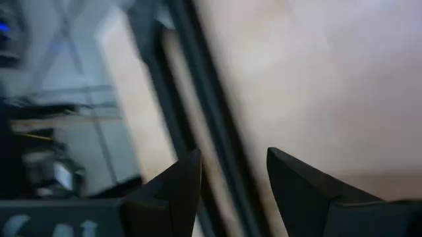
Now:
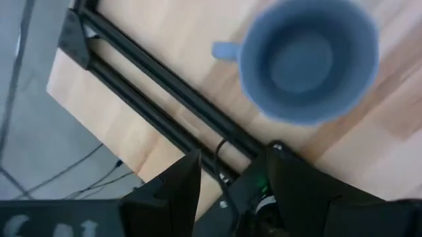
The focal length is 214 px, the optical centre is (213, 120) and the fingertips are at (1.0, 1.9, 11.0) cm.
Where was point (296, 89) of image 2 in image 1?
out of view
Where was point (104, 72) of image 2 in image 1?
[157, 72]
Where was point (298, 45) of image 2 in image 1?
out of view
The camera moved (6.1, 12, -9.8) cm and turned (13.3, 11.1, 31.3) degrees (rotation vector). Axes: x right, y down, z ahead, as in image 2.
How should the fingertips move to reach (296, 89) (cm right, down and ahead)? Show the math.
Match in image 1: out of view, so can't triangulate
Depth by eye ~ 23.2 cm
Right of the camera = (x - centre x) * depth / focal length = (296 - 213) * 23.2 / 214 = 9.0 cm
Down from the camera = (y - centre y) * depth / focal length = (89 - 120) * 23.2 / 214 = -3.4 cm
From the fingertips = (right, down, depth) - fingertips = (9.0, -3.4, 23.2) - (1.0, 1.9, 11.0) = (8.0, -5.3, 12.2) cm
If I closed now, would that point be between the fingertips? no
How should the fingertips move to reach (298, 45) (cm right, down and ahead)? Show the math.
Match in image 1: out of view, so can't triangulate
Depth by eye ~ 21.9 cm
Right of the camera ~ 8.8 cm
Down from the camera ~ -7.8 cm
From the fingertips = (right, down, depth) - fingertips = (8.8, -7.8, 21.9) - (1.0, 1.9, 11.0) = (7.8, -9.7, 10.9) cm
If I closed now, would that point be between the fingertips? no
